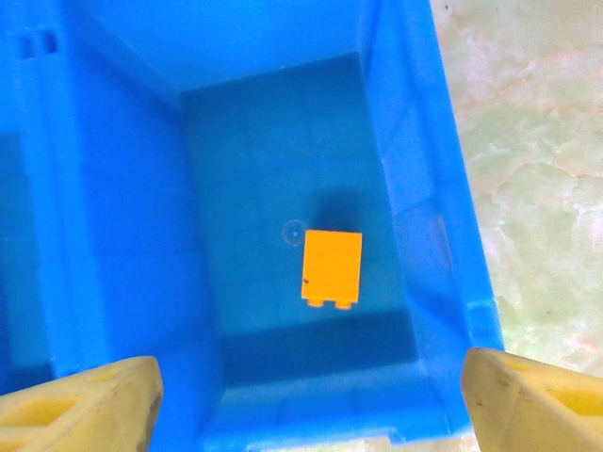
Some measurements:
**What forward advance puts the fingertips level with the orange brick?
1. 3.5 cm 2. 6.1 cm 3. 10.7 cm**
3

**quick check: the orange brick left or right of the tool tip
1. right 2. left**
1

